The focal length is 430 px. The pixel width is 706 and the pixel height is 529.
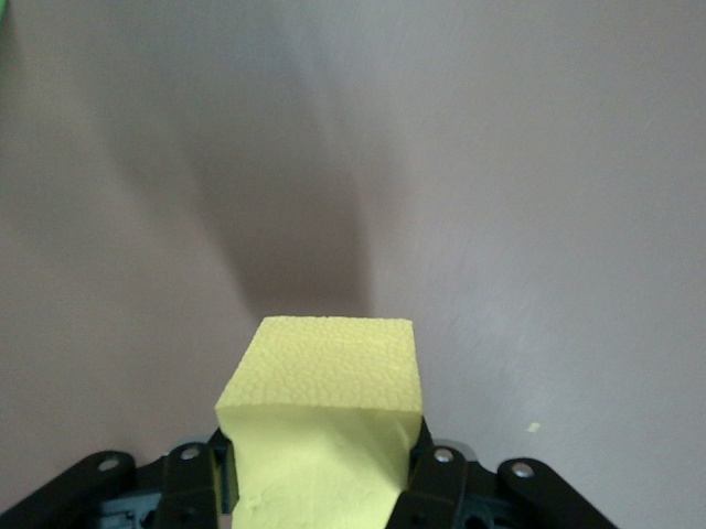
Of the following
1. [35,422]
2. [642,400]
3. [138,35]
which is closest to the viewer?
[138,35]

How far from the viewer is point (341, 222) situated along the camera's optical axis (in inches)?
8.88

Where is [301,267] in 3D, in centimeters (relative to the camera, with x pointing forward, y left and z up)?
(23.4, 3.0, 0.1)

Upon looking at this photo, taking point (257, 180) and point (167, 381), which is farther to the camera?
point (167, 381)

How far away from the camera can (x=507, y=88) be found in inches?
7.99

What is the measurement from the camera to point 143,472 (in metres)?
0.114

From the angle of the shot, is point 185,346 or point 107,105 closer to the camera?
point 107,105

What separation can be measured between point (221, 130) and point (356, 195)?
7.6cm

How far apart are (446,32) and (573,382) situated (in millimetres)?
199

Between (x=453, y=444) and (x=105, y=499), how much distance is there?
20.5 centimetres

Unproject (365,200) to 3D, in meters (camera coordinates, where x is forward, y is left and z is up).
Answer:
(0.222, -0.005, 0.036)

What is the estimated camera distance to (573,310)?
0.231 meters

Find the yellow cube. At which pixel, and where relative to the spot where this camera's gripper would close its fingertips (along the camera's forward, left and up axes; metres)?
(330, 379), offset (-0.036, -0.003, 0.029)

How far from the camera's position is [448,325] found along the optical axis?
23.8 centimetres

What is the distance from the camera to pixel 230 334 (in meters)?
0.248

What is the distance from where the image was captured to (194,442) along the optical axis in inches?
4.76

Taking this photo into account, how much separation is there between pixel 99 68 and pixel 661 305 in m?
0.316

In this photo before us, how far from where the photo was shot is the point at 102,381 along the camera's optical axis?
0.860ft
